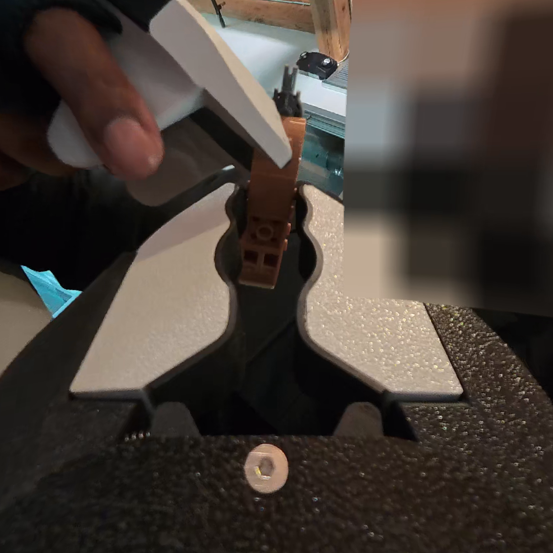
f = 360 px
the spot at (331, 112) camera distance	100.0 in
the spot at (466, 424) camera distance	2.5 in
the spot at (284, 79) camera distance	4.7 in
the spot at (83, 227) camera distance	13.0 in
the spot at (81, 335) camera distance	2.9 in
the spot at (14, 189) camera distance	10.6 in
